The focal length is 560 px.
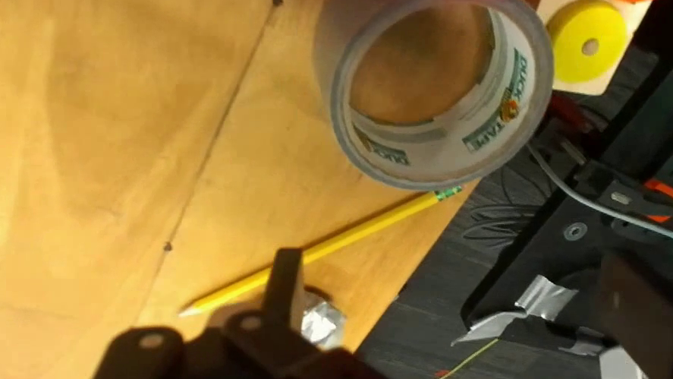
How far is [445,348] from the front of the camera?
192.5cm

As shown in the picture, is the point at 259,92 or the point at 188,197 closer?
the point at 259,92

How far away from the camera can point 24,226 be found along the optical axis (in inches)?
11.00

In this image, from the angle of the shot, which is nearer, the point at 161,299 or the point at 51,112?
the point at 51,112

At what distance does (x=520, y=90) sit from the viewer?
23.7 centimetres

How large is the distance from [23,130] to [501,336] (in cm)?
43.6

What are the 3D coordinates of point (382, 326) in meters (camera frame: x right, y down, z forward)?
(0.148, 0.445, 1.798)

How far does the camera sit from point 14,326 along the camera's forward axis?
0.316 meters

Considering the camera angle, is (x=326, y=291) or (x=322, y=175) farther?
(x=326, y=291)

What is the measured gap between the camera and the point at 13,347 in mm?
325

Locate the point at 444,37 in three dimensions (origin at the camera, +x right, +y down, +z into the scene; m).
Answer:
(0.051, -0.071, 0.258)

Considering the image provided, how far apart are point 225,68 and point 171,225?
0.093 m

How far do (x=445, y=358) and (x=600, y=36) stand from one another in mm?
1856

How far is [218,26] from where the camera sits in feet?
0.782

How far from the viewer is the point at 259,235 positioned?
12.13 inches

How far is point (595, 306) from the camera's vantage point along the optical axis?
1.690ft

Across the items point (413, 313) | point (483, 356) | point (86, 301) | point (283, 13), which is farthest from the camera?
point (483, 356)

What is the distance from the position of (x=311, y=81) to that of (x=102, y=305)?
17.7 centimetres

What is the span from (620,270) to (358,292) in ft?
0.701

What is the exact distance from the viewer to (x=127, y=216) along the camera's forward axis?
0.286 meters

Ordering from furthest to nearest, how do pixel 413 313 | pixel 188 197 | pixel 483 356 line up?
pixel 483 356, pixel 413 313, pixel 188 197

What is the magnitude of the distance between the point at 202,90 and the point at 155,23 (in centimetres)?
3.5

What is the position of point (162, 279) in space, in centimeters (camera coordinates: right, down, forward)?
(-9.7, 5.0, 31.4)
